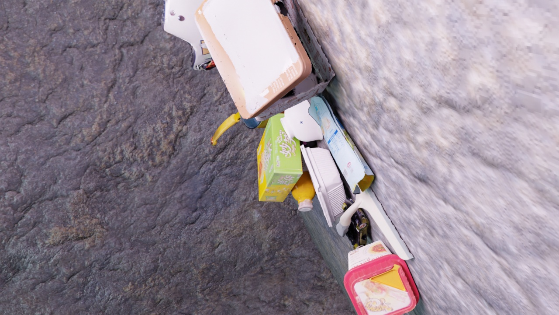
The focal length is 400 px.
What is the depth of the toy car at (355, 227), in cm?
87.5
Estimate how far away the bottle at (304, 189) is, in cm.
103.3
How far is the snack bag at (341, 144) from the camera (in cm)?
67.1
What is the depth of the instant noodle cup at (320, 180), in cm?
89.3
